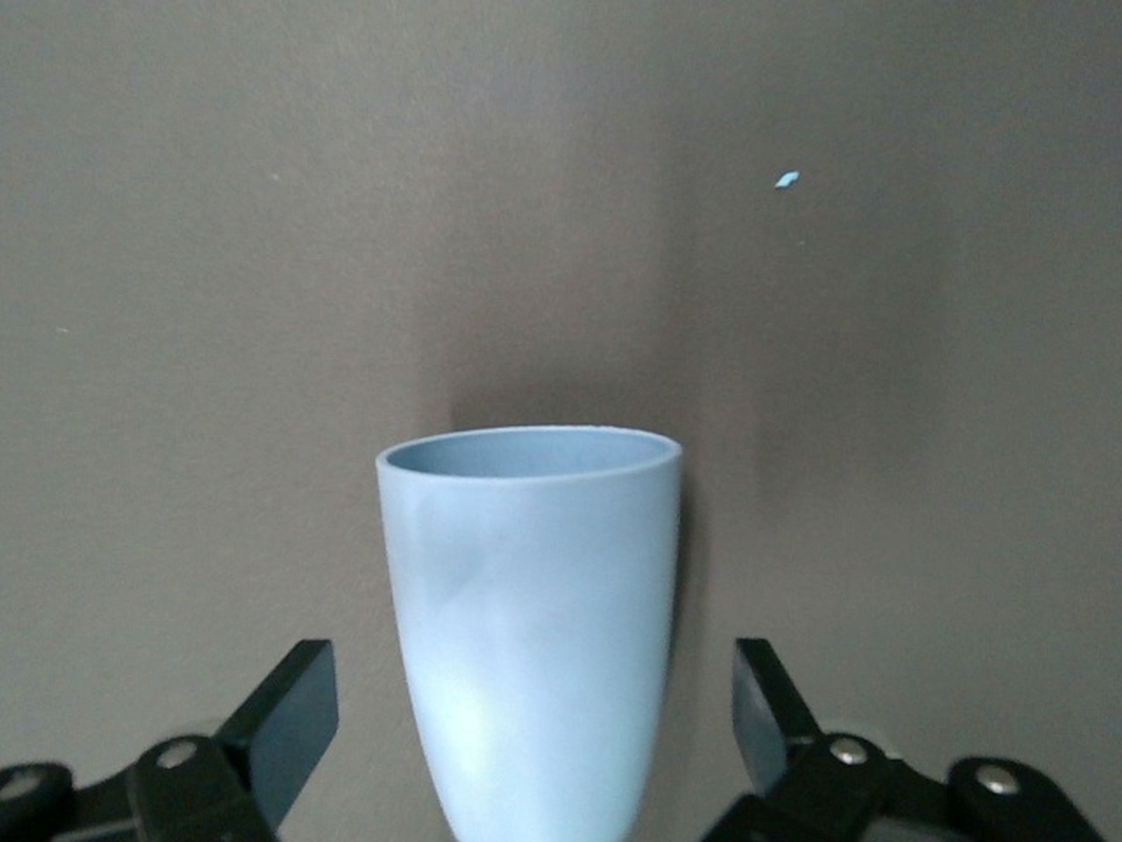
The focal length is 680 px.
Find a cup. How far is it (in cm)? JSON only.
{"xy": [532, 535], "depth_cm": 16.1}
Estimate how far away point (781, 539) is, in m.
0.22
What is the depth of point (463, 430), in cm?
21.7
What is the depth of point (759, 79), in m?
0.22
